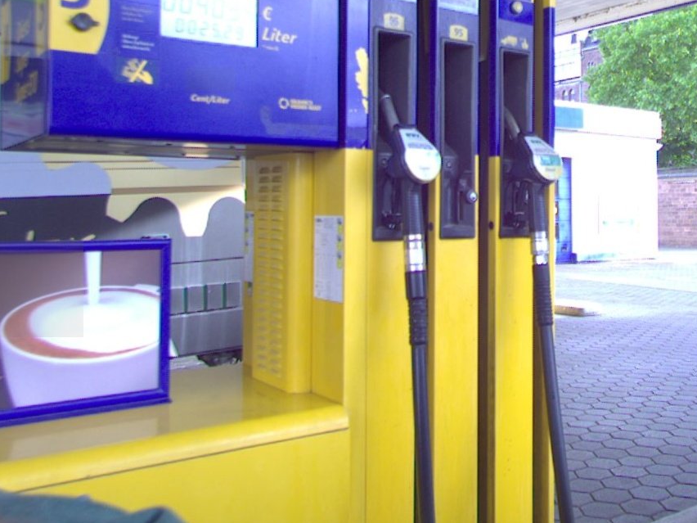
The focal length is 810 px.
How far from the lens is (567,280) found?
17.3m

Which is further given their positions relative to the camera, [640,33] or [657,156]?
[640,33]

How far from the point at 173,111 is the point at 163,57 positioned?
82mm

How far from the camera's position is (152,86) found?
1258 mm

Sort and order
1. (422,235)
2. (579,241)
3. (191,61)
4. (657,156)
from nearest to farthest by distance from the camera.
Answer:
(191,61), (422,235), (579,241), (657,156)

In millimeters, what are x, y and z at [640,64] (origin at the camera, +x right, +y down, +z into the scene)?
(14042, -9109, 36944)

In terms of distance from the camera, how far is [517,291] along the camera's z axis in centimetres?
1070

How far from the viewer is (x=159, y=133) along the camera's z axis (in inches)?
57.2

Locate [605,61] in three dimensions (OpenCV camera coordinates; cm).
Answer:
(1293, -965, 3897)

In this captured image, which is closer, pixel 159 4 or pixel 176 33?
pixel 176 33

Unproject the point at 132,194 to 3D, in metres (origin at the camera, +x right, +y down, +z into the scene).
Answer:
(-1.25, -0.40, 5.11)

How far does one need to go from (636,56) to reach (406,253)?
74.5 feet

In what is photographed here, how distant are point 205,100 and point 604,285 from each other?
51.8ft

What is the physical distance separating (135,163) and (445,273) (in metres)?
6.13

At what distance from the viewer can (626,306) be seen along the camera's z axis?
38.7ft

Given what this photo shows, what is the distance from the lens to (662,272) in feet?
63.9

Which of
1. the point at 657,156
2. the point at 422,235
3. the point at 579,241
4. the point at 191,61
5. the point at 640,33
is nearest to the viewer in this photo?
the point at 191,61

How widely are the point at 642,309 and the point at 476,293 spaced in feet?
9.46

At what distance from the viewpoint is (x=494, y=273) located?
10.5 meters

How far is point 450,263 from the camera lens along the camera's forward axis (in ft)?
35.1

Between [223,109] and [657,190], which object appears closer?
[223,109]

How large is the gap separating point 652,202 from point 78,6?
24.9m

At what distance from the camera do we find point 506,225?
11053 millimetres
